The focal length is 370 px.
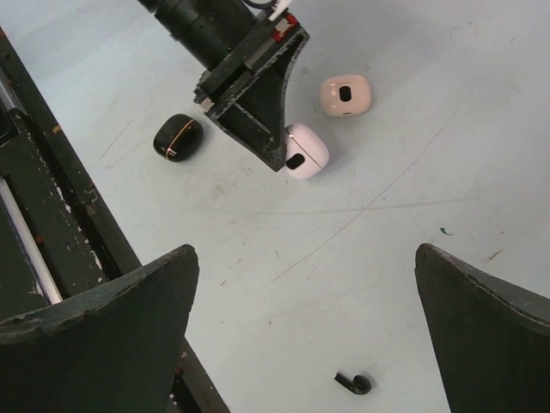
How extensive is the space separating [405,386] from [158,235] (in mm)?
274

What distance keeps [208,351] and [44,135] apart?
340 mm

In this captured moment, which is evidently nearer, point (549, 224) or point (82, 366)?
point (82, 366)

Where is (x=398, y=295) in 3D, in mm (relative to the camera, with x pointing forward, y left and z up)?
(324, -111, -80)

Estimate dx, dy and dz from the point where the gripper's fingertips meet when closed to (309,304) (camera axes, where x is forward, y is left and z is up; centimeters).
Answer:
(18.8, -2.0, -7.1)

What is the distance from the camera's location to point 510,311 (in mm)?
75

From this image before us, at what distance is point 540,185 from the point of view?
1.086 ft

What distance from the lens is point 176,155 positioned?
401mm

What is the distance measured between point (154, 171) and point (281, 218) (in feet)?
0.509

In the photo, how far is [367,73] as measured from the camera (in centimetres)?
41.0

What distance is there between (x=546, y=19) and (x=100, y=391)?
0.529 metres

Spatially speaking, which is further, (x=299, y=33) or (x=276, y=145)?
(x=276, y=145)

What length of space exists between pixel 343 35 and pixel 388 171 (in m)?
0.186

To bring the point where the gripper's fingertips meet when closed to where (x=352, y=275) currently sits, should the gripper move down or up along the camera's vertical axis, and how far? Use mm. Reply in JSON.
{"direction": "down", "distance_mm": 46}

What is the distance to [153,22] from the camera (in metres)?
0.501

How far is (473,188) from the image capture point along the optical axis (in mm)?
343

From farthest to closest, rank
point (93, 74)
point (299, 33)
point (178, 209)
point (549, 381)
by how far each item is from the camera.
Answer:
point (93, 74) → point (178, 209) → point (299, 33) → point (549, 381)

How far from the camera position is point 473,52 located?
1.295 feet

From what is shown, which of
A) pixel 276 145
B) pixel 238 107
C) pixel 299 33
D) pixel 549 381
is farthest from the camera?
pixel 276 145

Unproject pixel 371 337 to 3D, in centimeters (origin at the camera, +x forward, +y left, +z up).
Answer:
(31.7, -8.5, -11.5)

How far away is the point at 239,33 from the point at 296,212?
0.560 feet

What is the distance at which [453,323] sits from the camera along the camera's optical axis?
105 millimetres

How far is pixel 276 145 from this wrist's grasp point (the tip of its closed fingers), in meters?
0.195

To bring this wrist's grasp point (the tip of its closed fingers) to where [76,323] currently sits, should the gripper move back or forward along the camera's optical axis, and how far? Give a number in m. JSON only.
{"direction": "back", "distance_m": 0.070}

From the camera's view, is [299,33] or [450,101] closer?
[299,33]

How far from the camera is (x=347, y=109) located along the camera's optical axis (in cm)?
37.8

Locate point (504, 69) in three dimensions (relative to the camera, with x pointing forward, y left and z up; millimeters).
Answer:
(380, -250, 150)
